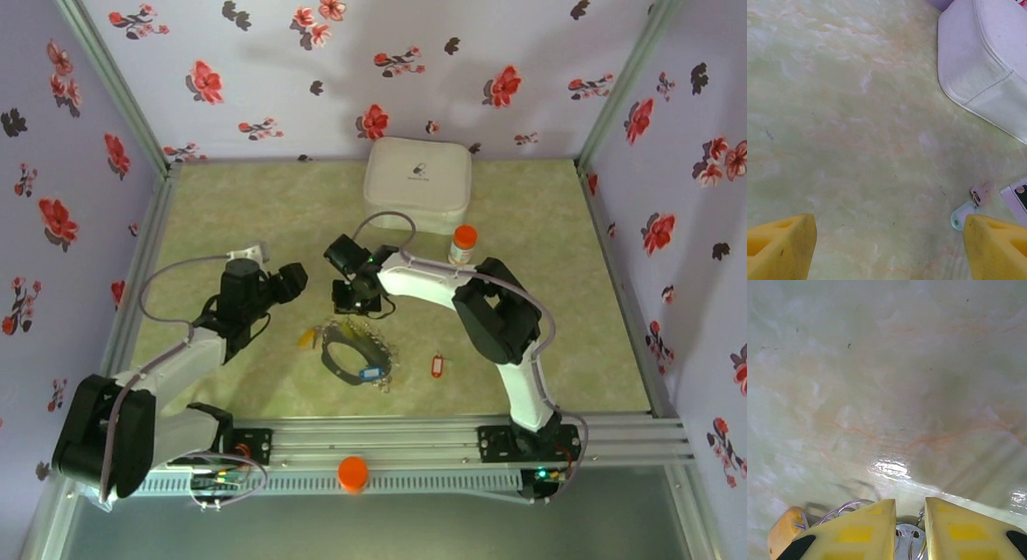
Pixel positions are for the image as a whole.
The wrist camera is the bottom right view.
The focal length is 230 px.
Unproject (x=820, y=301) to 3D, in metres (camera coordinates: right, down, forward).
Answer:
(-0.029, -0.052, 0.101)

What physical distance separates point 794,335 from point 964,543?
0.110 m

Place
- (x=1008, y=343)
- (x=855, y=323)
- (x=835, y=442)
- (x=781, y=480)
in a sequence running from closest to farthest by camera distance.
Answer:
(x=1008, y=343), (x=855, y=323), (x=835, y=442), (x=781, y=480)

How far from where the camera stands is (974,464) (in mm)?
93

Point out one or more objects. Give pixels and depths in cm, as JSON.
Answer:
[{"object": "tiny silvery metal key", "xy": [910, 538], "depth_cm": 11.7}]

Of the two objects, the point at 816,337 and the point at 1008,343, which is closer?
the point at 1008,343

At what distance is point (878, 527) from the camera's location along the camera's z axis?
2.71 inches

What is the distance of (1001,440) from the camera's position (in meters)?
0.086

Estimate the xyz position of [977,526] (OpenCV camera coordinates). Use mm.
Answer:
(28, 33, 68)

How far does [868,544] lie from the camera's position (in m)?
0.061

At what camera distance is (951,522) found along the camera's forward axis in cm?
6.9

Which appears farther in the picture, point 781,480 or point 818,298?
point 781,480

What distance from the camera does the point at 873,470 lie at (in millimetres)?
115

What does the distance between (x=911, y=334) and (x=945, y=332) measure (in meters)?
0.013

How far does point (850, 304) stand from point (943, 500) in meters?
0.088

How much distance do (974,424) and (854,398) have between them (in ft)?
0.180

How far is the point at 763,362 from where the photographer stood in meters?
0.124

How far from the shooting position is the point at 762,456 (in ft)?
0.480
